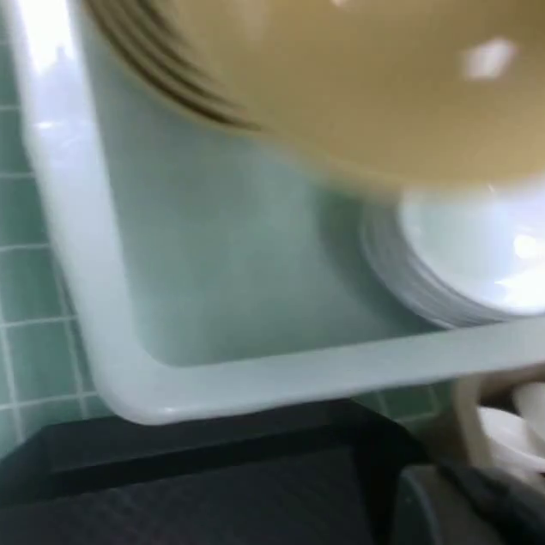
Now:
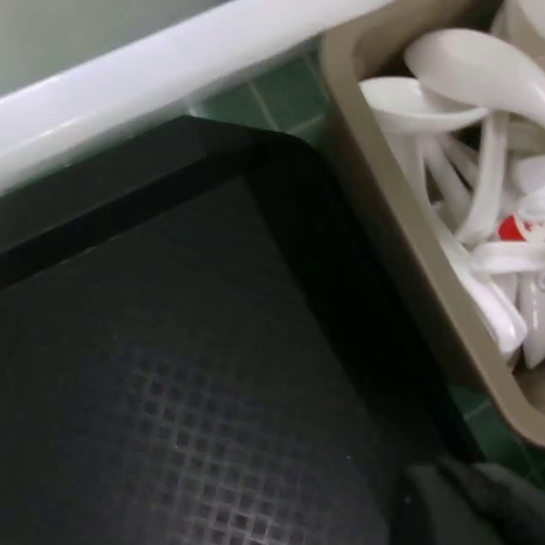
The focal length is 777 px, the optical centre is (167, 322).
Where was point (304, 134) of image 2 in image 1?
[409, 425]
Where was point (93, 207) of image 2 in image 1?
[227, 440]
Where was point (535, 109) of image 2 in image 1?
out of view
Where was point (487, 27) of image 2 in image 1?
out of view
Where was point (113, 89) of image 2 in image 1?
[304, 379]
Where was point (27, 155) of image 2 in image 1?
[225, 411]
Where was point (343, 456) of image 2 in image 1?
out of view
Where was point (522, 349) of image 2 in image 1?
out of view
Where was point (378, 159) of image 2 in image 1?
hidden
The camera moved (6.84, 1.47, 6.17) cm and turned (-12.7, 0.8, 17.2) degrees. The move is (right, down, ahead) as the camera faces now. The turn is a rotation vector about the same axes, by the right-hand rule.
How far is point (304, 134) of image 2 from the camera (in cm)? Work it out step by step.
Same point in image 1: (409, 425)
Lens distortion: small
Without the rotation = (409, 425) rotated by (12.7, -0.8, -17.2) degrees = (392, 180)
Parallax in x = 392 - 304 = 88 px
Pixels from centre = 392 - 167 = 225 px
Depth = (focal length * move right - pixels from centre * move ahead) / parallax = (777 * 6.84 - 225 * 6.17) / 88 = (5314.68 - 1388.25) / 88 = 3926.43 / 88 = 44.6 cm
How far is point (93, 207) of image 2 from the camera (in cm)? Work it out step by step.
Same point in image 1: (227, 440)
Lens distortion: small
Without the rotation = (227, 440) rotated by (12.7, -0.8, -17.2) degrees = (222, 248)
Parallax in x = 222 - 93 = 129 px
Pixels from centre = 222 - 167 = 55 px
Depth = (focal length * move right - pixels from centre * move ahead) / parallax = (777 * 6.84 - 55 * 6.17) / 129 = (5314.68 - 339.35) / 129 = 4975.33 / 129 = 38.6 cm
